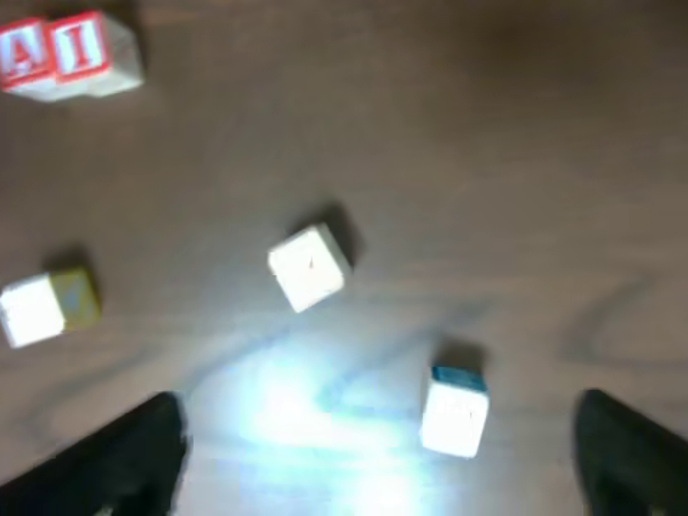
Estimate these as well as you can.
If a pointer landed on the cube near (48, 307) when it was meant for the block near (455, 414), which direction would correct it, right or left? Answer in JSON.
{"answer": "right"}
Tap the block near (455, 414) on its side farthest from the cube near (48, 307). Does it scoot right or left as the camera sees it? Answer in JSON.
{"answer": "left"}
